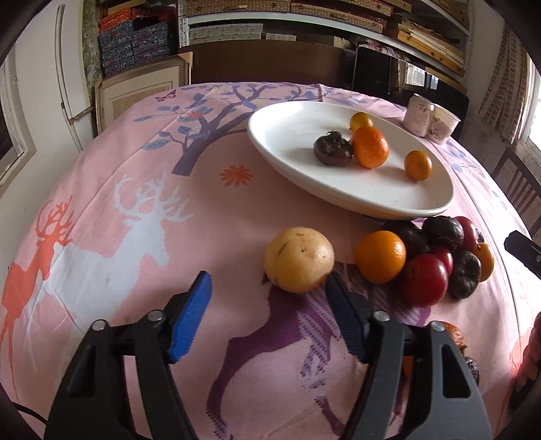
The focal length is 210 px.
Operator: Looking at the yellow round fruit seen at 299,259, how wide is it in cm?
Robot: ~3.7 centimetres
Operator: between the dark brown round fruit seen at 333,150 and the yellow round fruit seen at 299,259 which is further from camera
Robot: the dark brown round fruit
